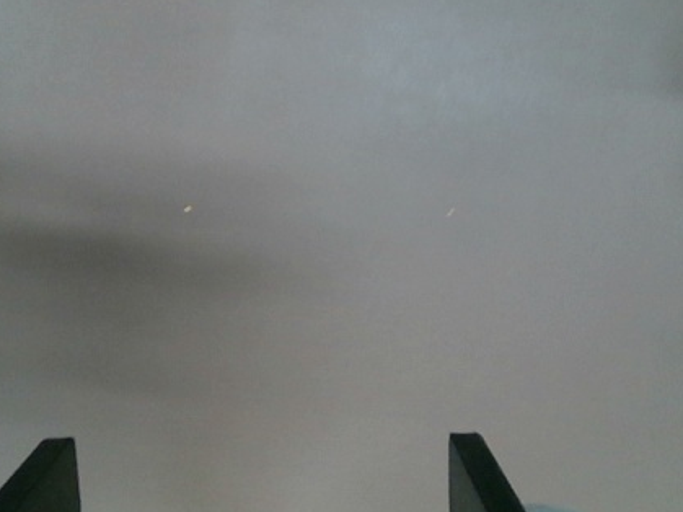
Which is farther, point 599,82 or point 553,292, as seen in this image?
point 553,292

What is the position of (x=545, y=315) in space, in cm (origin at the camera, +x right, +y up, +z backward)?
(19.4, -5.6, -62.0)

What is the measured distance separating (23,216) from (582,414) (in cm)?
57.8

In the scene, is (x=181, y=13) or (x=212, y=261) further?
(x=212, y=261)

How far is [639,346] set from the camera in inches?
24.83

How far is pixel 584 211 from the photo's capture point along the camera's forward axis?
596mm

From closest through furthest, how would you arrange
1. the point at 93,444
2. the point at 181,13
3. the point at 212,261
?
the point at 181,13 < the point at 212,261 < the point at 93,444

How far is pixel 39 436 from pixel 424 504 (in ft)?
1.314

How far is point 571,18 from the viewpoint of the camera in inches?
21.78

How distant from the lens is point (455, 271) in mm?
607

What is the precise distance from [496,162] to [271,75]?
220 millimetres

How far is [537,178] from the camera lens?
1.928 feet

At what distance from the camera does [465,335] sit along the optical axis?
0.623 metres

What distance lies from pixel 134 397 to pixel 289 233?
22.9cm

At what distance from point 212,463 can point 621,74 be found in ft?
1.777

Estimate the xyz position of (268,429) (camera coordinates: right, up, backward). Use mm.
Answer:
(-75, -174, -642)

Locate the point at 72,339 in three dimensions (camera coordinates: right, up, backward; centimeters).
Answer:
(-26.5, -8.3, -61.2)

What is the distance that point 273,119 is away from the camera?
0.567 m

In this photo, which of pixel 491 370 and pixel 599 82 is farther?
pixel 491 370

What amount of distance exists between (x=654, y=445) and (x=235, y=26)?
576 millimetres

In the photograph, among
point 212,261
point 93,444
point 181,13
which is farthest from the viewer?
point 93,444

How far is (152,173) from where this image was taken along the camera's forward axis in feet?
1.885

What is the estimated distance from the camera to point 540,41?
557 mm
